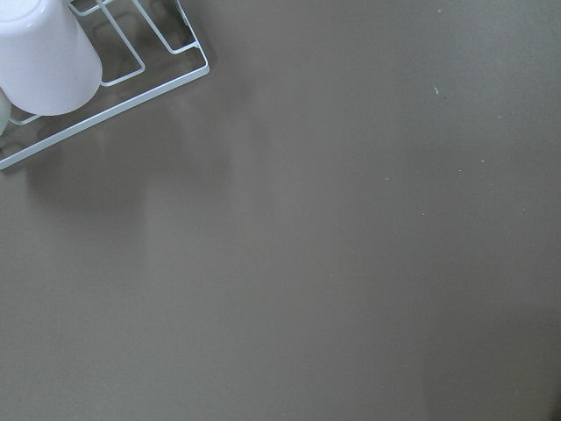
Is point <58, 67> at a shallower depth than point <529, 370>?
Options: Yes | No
Yes
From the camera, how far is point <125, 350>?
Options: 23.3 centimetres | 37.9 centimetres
37.9 centimetres
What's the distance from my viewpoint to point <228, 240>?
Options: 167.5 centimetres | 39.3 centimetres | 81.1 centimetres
39.3 centimetres
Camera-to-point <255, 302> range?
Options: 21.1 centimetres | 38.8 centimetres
38.8 centimetres
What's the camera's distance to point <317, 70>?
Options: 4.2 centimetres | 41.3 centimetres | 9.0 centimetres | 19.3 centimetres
41.3 centimetres
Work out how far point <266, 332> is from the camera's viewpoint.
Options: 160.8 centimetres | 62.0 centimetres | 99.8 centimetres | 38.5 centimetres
38.5 centimetres
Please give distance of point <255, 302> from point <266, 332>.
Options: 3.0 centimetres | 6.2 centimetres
3.0 centimetres
